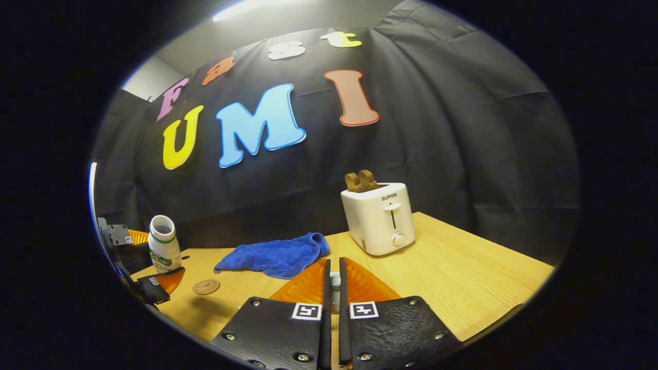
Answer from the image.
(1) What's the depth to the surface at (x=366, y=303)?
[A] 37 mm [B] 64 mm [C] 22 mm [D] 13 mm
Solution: B
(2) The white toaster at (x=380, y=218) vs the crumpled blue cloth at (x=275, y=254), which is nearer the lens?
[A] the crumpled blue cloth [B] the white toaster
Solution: B
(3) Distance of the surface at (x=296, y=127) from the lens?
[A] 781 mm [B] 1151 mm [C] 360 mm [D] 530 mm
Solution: D
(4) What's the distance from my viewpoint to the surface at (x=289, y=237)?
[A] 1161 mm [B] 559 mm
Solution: B
